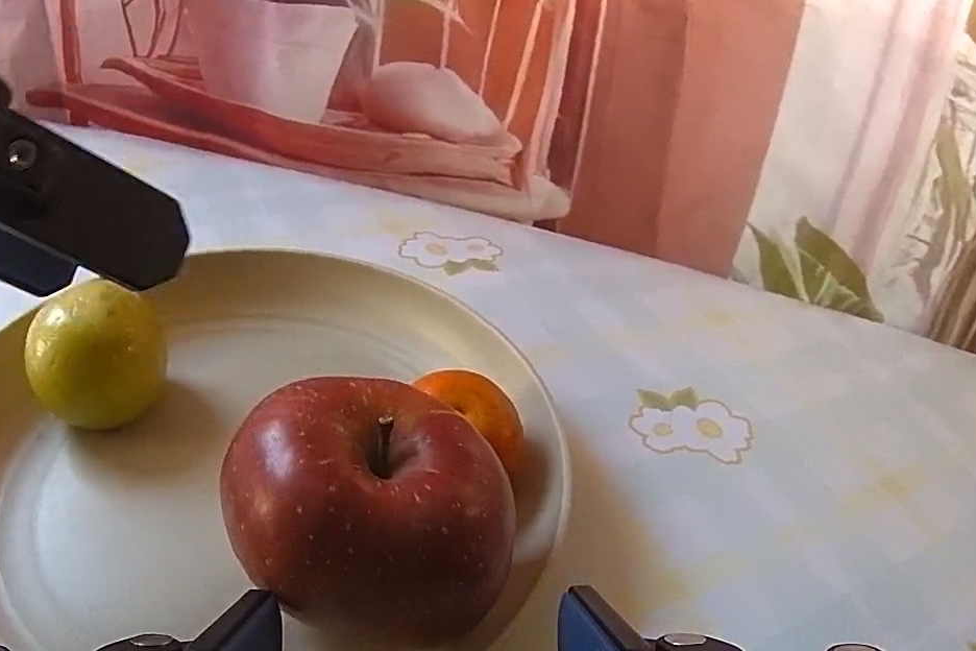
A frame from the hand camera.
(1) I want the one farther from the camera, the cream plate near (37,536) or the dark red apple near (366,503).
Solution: cream plate
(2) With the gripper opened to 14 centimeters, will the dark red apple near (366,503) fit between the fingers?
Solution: Yes.
